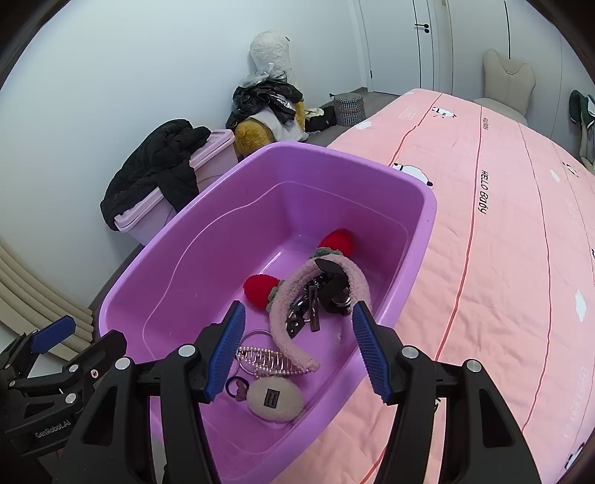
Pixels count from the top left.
camera range to the point at 302,281	35 centimetres
the point at 314,169 camera distance	31 centimetres
the point at 136,209 minus the point at 244,400 depth	45 centimetres
far object the point at 125,301 vs the point at 385,341	the point at 125,301
the point at 136,209 to the point at 314,169 straight line	80 centimetres
the point at 164,241 camera distance	24 centimetres
the point at 385,341 / the point at 244,400 distance	29 centimetres
